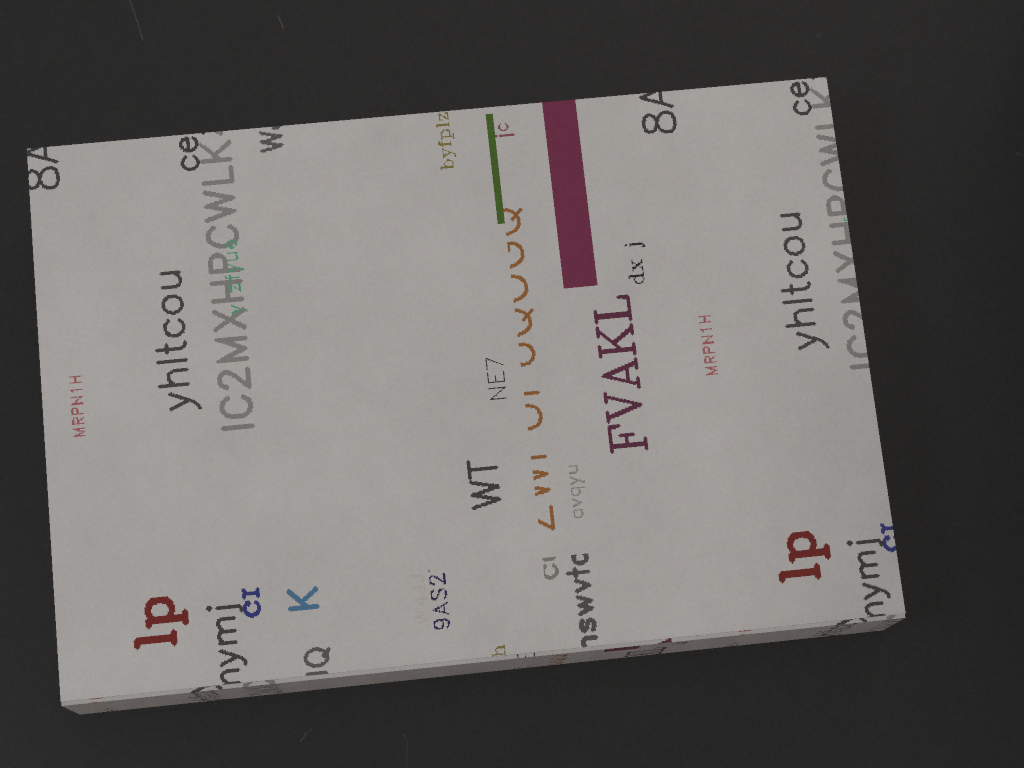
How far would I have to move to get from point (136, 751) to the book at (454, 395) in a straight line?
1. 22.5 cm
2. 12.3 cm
2
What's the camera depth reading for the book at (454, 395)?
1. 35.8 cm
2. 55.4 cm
2
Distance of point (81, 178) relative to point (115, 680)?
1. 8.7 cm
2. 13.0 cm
2
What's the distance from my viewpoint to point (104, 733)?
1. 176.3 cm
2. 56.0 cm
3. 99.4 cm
2
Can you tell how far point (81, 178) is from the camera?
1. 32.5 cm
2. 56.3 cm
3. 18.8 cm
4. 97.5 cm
2
